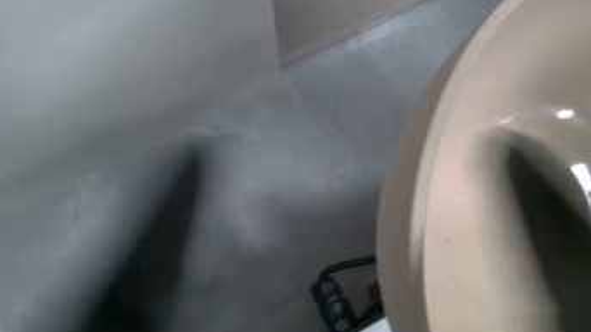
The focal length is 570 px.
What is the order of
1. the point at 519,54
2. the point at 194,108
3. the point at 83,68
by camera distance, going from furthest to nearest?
the point at 194,108
the point at 83,68
the point at 519,54

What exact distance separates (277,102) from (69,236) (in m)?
0.299

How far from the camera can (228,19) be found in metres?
0.422

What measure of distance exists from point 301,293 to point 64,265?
0.943ft

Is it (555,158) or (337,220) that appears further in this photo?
(337,220)

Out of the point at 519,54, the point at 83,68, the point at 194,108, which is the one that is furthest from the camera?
the point at 194,108

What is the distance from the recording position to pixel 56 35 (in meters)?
0.323

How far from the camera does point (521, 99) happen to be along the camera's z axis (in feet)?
0.581

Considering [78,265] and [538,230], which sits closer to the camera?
[538,230]

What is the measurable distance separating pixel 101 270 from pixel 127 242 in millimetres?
45

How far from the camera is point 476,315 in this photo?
0.173 meters

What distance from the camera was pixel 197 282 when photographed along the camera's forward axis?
0.689 m

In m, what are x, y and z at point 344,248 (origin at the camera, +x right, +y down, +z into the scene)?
(0.061, 0.100, 0.689)

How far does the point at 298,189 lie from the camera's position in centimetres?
69.8

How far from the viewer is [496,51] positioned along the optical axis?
15.9 centimetres

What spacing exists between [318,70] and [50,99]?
0.384 metres

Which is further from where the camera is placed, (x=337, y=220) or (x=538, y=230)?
(x=337, y=220)

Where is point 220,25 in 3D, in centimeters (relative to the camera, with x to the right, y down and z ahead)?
(-5.5, -10.4, 42.1)

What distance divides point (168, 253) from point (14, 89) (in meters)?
0.371

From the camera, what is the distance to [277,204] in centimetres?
69.6

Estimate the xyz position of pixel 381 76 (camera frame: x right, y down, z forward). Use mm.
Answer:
(109, -112, 714)

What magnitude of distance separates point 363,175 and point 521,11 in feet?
1.827

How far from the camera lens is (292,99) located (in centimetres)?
71.1
